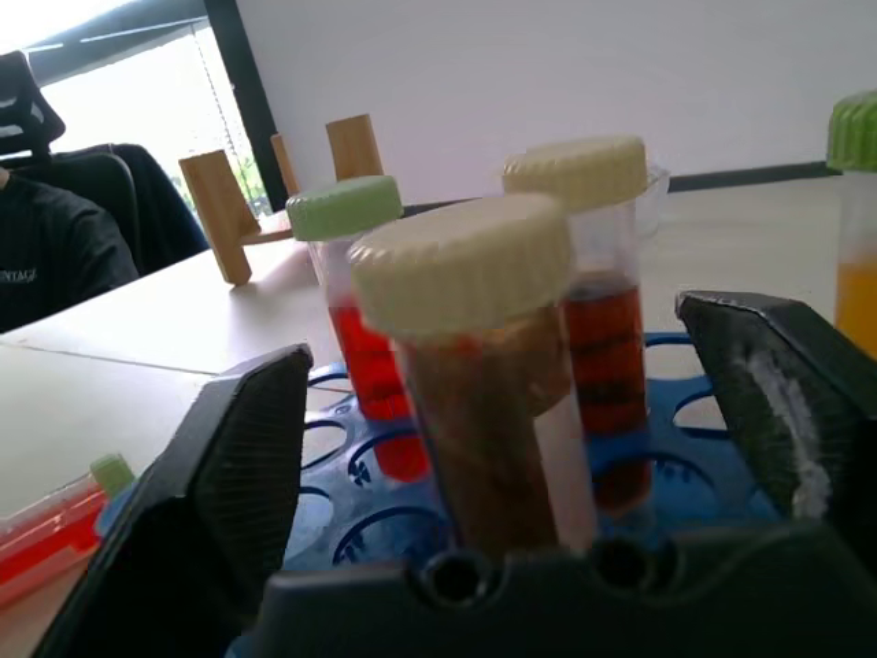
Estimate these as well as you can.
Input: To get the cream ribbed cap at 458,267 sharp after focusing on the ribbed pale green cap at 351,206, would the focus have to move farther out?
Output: No
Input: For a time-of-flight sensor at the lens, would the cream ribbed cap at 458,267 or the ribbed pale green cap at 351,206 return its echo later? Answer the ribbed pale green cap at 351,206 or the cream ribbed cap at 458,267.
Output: The ribbed pale green cap
